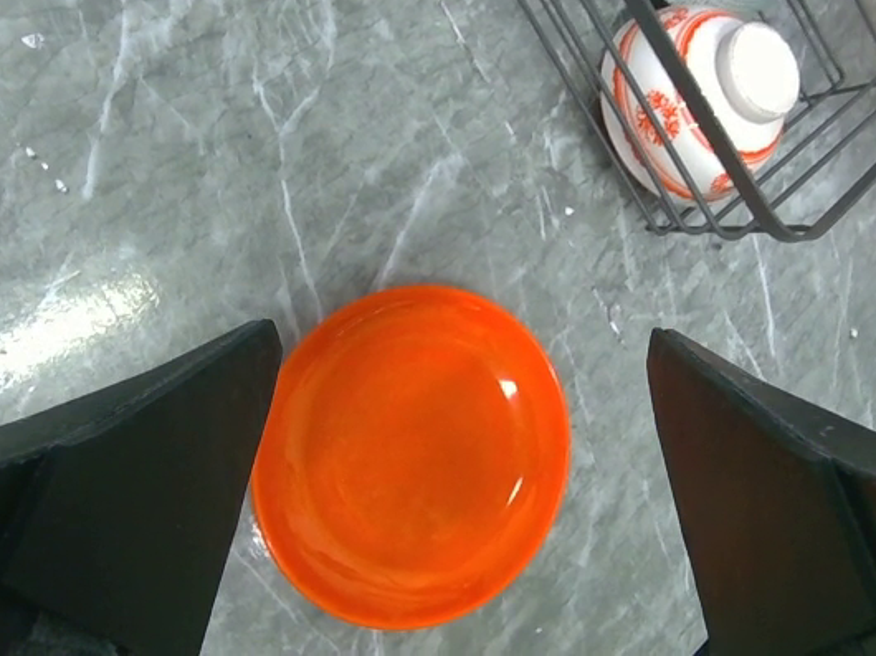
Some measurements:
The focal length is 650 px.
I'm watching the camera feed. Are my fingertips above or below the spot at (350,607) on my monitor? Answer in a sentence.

The fingertips appear above the spot at (350,607) in the picture.

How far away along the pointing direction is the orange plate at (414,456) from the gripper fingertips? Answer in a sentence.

Along the gripper's pointing direction, the orange plate at (414,456) lies ahead of the fingertips by 1.6 in.

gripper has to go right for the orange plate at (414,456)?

No.

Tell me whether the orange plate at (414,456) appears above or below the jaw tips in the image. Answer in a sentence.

The orange plate at (414,456) appears below the jaw tips in the image.

